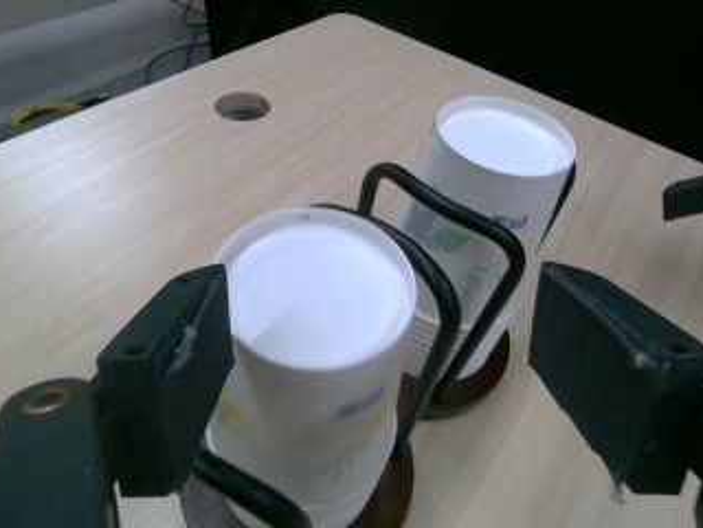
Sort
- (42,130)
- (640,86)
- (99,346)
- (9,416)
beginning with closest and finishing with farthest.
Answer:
(9,416)
(99,346)
(42,130)
(640,86)

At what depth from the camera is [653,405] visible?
0.213ft

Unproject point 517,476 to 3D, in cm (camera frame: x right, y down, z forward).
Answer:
(8.2, 10.6, 23.9)

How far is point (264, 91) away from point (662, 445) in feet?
1.46

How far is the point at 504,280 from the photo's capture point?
17.4 centimetres

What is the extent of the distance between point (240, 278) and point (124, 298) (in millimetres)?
192

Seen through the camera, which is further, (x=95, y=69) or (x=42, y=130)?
(x=95, y=69)

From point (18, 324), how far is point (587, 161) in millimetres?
454

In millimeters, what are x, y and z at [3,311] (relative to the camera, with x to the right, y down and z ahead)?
(-199, 27, 264)

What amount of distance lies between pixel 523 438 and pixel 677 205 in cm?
17.3

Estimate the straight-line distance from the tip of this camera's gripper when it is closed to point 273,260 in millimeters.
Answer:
35

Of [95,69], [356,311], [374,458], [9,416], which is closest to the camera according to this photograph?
[9,416]

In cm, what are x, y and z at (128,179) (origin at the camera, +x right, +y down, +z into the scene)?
(-16.6, -6.3, 34.9)

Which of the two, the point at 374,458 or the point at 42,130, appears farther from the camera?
the point at 42,130

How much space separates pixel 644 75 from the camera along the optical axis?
1.901 ft

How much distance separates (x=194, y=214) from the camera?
1.086 ft

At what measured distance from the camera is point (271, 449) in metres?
0.14

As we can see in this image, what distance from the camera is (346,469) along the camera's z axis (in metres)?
0.15

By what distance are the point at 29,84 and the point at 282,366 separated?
1.86 meters

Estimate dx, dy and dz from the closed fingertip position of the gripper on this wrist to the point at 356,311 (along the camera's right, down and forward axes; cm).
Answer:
(-0.5, 0.5, 1.1)

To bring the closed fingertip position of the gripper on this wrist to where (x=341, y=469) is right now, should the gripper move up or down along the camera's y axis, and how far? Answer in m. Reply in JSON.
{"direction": "down", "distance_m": 0.056}

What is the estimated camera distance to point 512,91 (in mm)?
506

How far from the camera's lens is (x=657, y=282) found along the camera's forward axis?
343 mm

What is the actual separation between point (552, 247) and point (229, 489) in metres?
0.32

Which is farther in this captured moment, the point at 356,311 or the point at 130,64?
the point at 130,64

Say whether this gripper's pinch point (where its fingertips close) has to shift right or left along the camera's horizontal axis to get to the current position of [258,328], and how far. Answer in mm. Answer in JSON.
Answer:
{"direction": "left", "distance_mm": 29}

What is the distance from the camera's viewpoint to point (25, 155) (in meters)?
0.35
